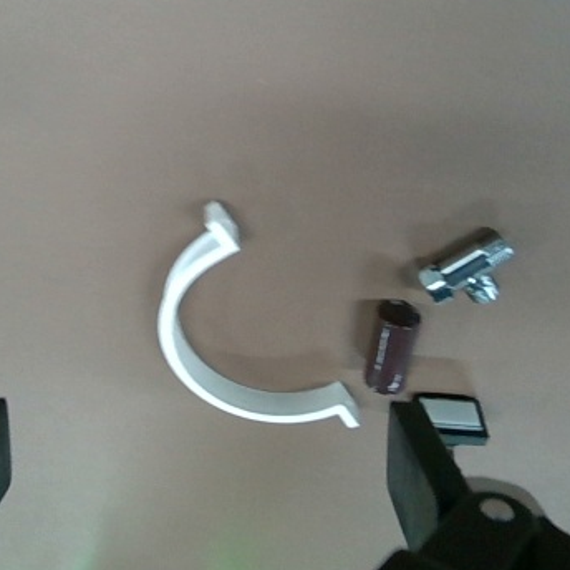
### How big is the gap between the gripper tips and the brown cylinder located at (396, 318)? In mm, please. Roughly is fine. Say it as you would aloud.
two hundred eighty-five millimetres

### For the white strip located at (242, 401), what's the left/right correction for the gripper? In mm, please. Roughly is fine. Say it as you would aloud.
right: thirteen millimetres

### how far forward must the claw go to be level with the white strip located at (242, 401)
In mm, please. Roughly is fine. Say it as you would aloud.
two hundred ninety-four millimetres

